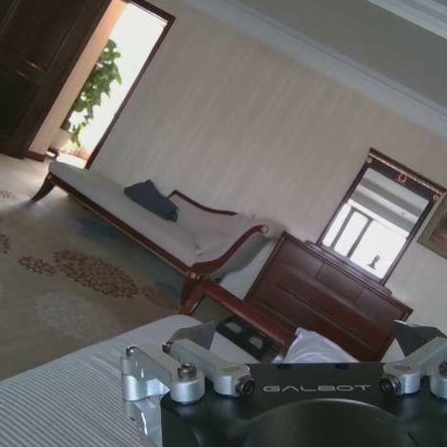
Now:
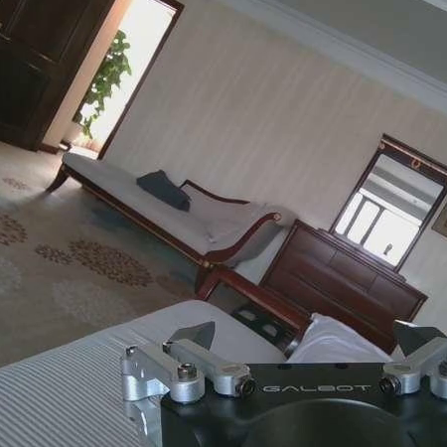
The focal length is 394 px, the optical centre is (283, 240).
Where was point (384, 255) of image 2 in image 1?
[371, 268]
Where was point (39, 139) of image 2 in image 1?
[25, 146]
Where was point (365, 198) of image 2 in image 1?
[353, 209]
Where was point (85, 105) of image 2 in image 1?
[74, 113]
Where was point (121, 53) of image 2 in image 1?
[111, 62]
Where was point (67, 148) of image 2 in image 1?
[54, 156]
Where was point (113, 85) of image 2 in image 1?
[103, 94]
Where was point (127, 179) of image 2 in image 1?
[115, 188]
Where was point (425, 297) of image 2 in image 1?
[410, 310]
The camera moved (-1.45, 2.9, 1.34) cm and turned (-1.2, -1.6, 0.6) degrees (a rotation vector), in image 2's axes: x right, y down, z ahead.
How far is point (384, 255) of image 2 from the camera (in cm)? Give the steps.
Match in image 1: (371, 268)
Lens distortion: small
With the camera's turn undone = (371, 268) rotated by (1.2, 1.6, -0.6) degrees = (383, 259)
Shift in y = 259 - 255 = 4 px, too small to triangulate
Depth: about 335.1 cm
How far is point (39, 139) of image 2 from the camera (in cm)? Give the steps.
Match in image 1: (25, 146)
Lens distortion: small
With the camera's turn undone = (25, 146) rotated by (1.2, 1.6, -0.6) degrees = (38, 142)
Shift in y = 142 - 139 = 3 px, too small to triangulate
Depth: about 400.4 cm
